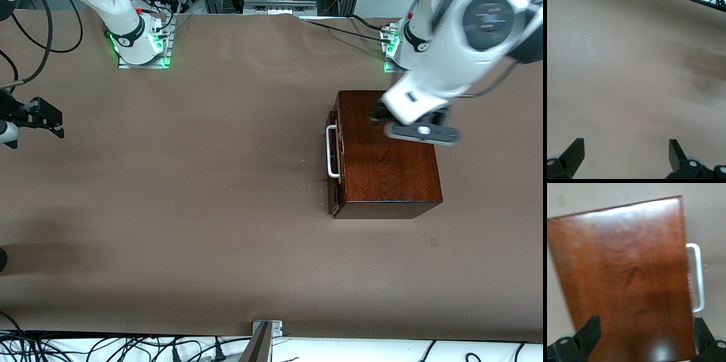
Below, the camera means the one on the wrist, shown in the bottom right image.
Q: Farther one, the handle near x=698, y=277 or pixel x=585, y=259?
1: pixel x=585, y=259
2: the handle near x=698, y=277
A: 2
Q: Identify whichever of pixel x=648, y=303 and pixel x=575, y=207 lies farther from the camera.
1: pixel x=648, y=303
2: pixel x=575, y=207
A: 2
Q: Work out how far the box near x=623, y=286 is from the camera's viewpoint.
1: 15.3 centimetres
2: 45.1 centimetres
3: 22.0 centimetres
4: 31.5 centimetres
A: 4
